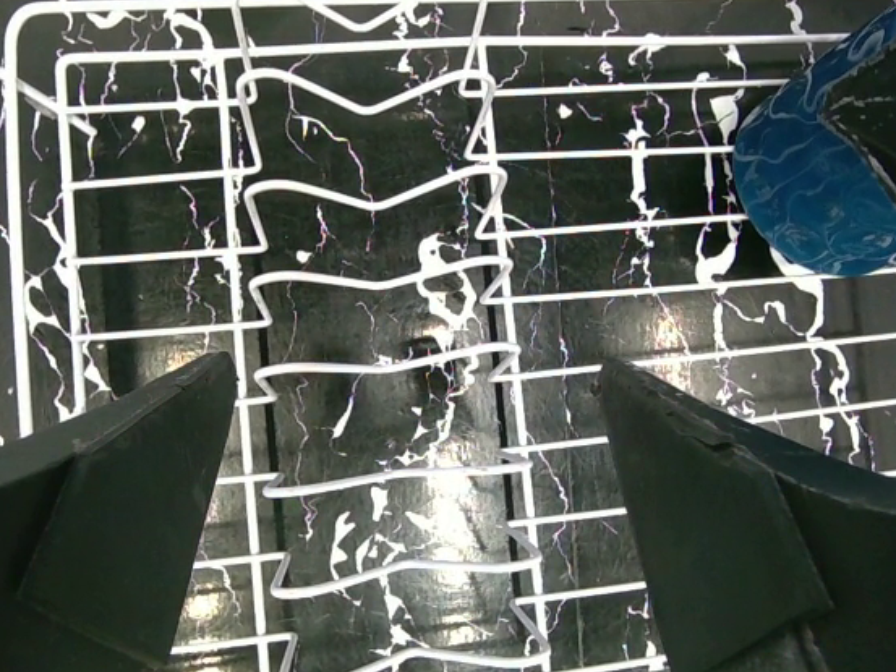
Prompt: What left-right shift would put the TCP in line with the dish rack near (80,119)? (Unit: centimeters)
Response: It's 14.5 cm to the left.

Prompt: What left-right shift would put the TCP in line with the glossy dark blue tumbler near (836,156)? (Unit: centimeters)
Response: It's 14.6 cm to the right.

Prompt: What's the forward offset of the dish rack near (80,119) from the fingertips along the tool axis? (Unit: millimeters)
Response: Estimated 144 mm.

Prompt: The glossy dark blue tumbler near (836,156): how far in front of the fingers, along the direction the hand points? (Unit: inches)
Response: Roughly 3.9 in ahead of the tips.

